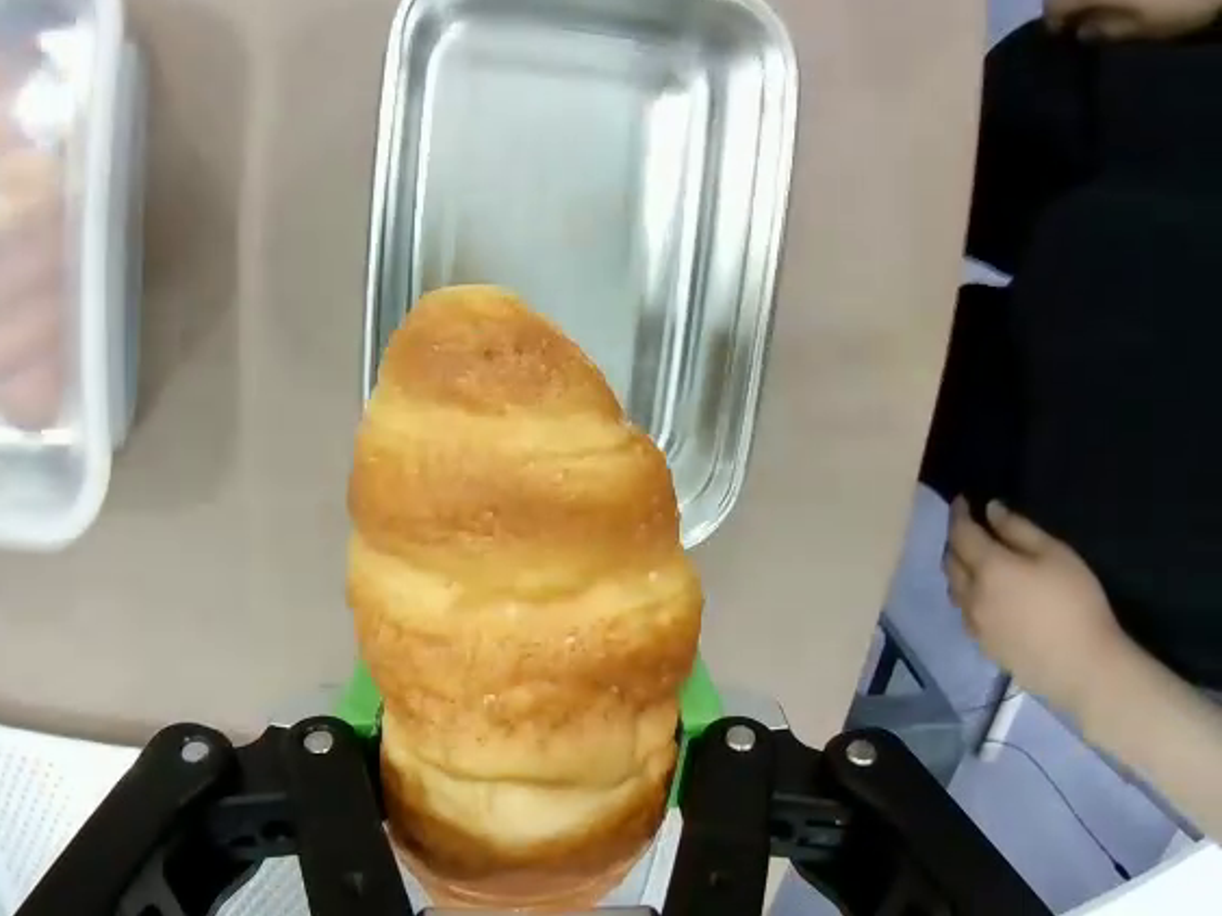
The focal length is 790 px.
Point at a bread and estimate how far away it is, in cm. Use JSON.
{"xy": [524, 593], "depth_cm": 9.5}
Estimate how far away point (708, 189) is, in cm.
27.6
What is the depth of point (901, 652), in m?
1.23
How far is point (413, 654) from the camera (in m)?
0.10
